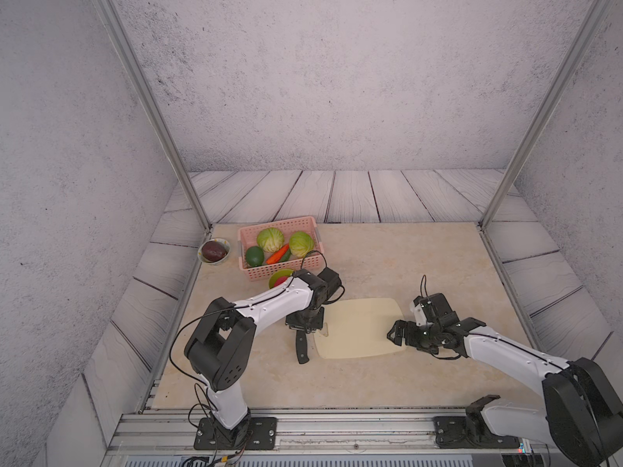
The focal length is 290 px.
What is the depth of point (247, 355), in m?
0.496
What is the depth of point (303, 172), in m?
1.085
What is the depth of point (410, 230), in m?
1.224
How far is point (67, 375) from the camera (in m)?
0.610
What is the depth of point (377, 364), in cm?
86.4
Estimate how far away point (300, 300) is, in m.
0.611
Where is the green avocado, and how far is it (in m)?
(254, 256), 1.070 m
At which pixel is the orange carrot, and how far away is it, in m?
(278, 253), 1.111 m
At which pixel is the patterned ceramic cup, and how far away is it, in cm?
(213, 251), 106.5 cm
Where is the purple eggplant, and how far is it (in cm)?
(212, 251), 106.8 cm
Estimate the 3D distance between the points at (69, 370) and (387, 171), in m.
1.034
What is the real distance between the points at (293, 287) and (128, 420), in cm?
62.1
